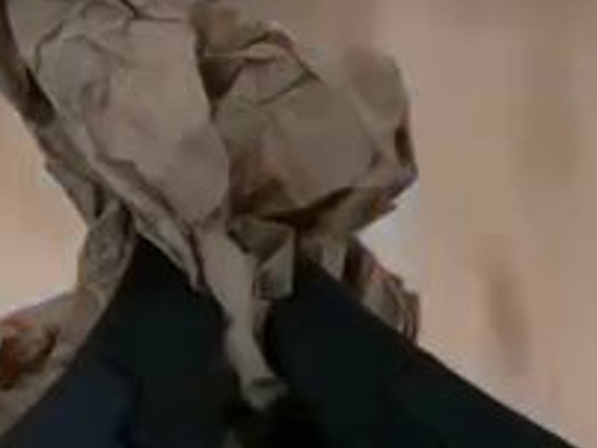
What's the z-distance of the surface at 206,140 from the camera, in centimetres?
Depth: 10.0 centimetres.

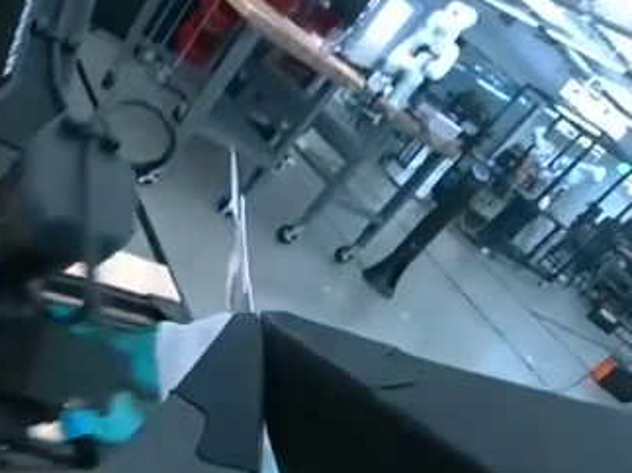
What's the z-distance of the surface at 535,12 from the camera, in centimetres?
Depth: 552.8 centimetres.

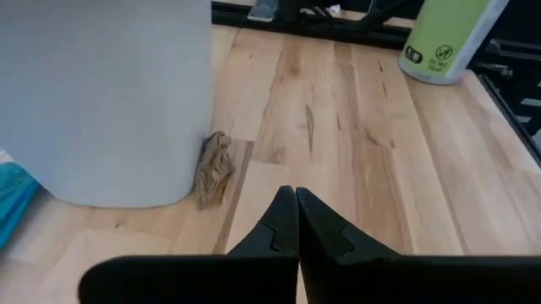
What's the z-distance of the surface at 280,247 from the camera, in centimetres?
Depth: 6.1 centimetres.

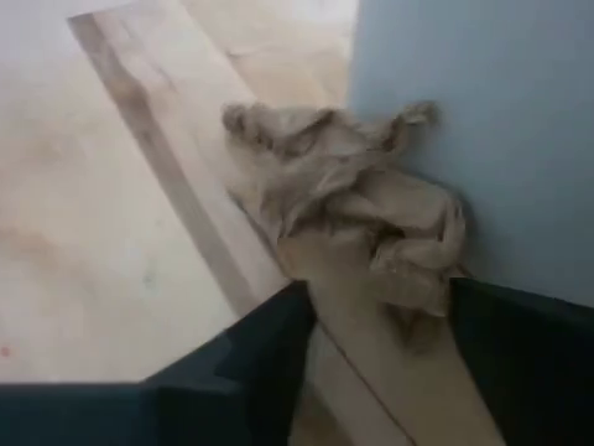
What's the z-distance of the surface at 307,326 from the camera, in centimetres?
Depth: 10.1 centimetres.

